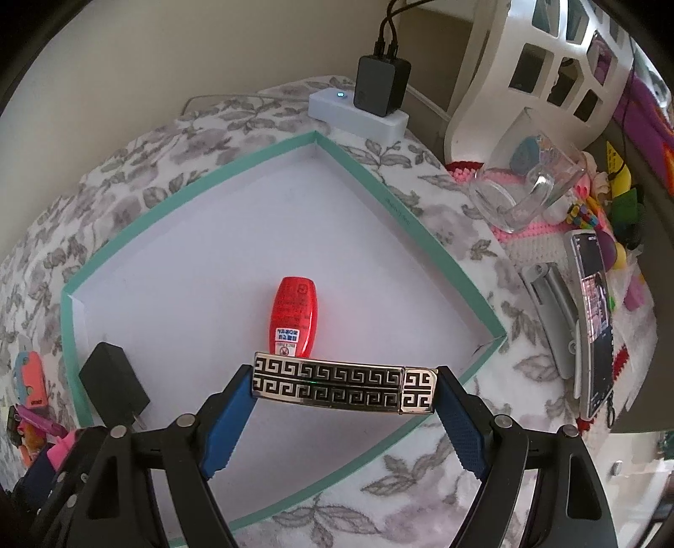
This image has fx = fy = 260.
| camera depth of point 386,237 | 194 mm |
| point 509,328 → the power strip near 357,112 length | 256 mm |
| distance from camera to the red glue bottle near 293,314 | 145 mm |
